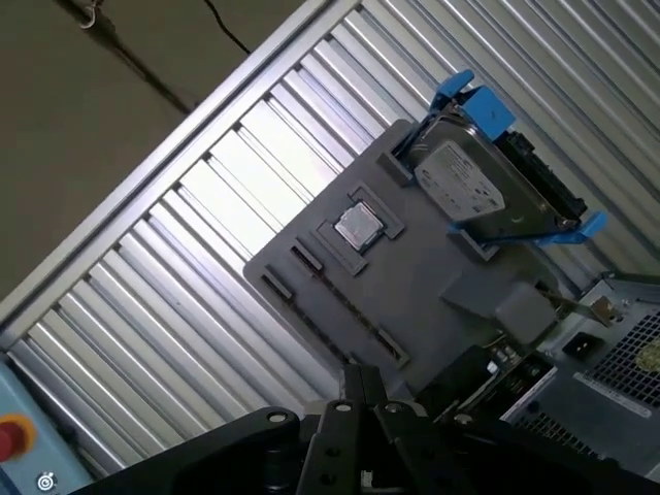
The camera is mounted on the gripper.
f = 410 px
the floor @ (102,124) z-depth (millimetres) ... 1030
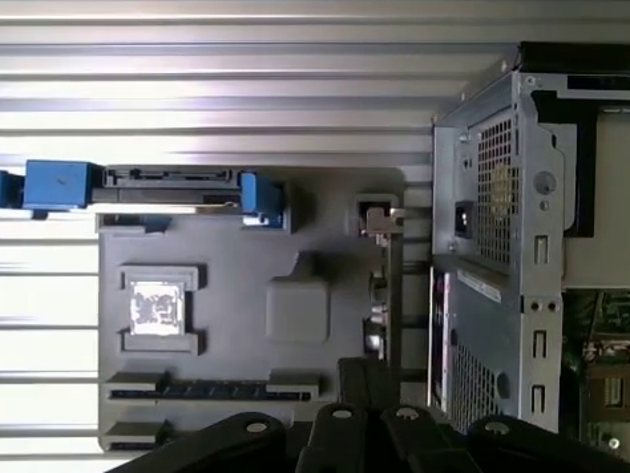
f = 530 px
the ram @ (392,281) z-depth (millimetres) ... 300
